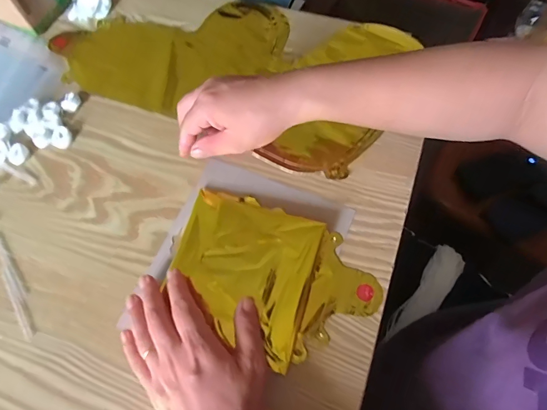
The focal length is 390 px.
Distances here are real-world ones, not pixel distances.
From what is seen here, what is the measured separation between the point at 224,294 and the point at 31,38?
1.416ft

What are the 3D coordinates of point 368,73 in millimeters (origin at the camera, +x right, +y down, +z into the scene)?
(80, -110, 323)

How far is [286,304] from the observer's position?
1.143ft

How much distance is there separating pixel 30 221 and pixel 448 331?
496 mm

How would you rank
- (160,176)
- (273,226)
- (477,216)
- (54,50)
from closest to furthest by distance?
(273,226)
(160,176)
(54,50)
(477,216)

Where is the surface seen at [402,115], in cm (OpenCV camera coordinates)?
(11.0, -7.6, 32.8)

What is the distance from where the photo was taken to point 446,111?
12.51 inches

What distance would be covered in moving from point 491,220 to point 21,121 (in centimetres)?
76.6

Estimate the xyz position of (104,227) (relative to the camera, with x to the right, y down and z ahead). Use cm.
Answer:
(-17.3, 2.3, 39.5)

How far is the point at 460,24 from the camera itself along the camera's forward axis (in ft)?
2.92

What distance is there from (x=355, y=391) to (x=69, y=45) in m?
0.51

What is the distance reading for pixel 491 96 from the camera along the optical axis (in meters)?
0.30

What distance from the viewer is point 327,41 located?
0.47m

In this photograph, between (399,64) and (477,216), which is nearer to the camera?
(399,64)

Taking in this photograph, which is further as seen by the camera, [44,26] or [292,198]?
[44,26]

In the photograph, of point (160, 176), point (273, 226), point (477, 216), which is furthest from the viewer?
point (477, 216)

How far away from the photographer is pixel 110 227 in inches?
15.48

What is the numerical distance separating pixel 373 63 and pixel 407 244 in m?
0.36

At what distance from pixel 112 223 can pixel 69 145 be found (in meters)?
0.12

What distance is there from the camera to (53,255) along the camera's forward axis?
385 mm

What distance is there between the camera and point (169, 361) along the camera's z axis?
0.29 metres

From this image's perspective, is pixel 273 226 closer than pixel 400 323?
Yes

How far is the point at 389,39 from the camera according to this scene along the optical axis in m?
0.47
